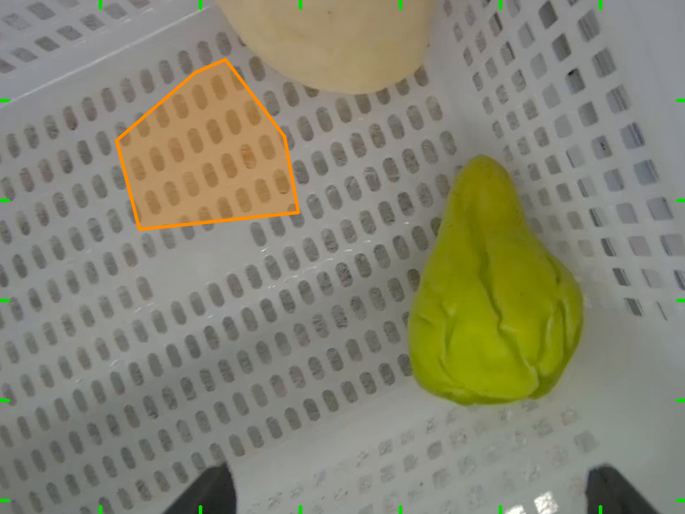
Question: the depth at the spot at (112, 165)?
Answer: Approximately 24.0 centimetres.

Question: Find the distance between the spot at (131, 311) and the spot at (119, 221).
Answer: Approximately 4.0 centimetres.

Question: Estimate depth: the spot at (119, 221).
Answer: Approximately 24.3 centimetres.

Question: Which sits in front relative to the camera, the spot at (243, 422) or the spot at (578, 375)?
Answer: The spot at (578, 375).

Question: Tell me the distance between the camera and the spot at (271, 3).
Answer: Approximately 16.7 centimetres.

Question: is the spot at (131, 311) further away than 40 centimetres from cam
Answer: No.

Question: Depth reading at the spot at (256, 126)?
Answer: Approximately 22.9 centimetres.

